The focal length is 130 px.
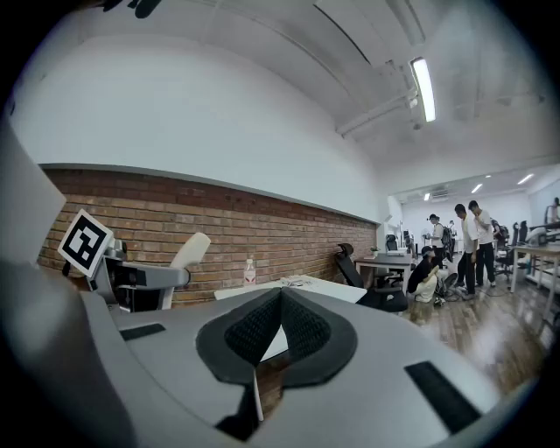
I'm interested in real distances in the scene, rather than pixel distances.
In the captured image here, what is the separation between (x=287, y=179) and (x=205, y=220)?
2.220 feet

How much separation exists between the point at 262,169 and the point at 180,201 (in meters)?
0.576

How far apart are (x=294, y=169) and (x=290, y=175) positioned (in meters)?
0.091

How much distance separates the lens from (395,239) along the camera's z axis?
8.526 ft

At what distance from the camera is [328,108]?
66.14 inches

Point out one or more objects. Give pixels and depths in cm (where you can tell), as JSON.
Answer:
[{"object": "white handset", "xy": [191, 249], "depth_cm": 19.0}, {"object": "wooden floor", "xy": [499, 311]}, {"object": "white bench", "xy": [328, 290], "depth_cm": 81.3}, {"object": "clear bottle", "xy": [250, 273]}, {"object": "brick wall", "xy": [262, 232], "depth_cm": 100.9}, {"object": "black office chair", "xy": [350, 263], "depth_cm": 148.5}]

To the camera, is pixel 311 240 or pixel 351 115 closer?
pixel 311 240

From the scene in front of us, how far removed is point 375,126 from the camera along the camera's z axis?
1.813 meters

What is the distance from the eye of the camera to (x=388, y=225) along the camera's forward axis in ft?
10.472

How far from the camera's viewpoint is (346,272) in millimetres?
1239

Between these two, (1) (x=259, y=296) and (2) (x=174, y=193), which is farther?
(2) (x=174, y=193)

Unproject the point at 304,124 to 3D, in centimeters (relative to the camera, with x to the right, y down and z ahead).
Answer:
(24.7, -110.2, 126.9)

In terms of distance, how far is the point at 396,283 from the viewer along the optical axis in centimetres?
223.3

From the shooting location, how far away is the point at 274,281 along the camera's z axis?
1018 mm

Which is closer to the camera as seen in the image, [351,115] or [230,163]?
[230,163]

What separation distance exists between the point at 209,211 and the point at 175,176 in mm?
297

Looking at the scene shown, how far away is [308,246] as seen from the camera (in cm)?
129.4

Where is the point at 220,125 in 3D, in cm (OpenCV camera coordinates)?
(-41.1, -65.0, 71.6)
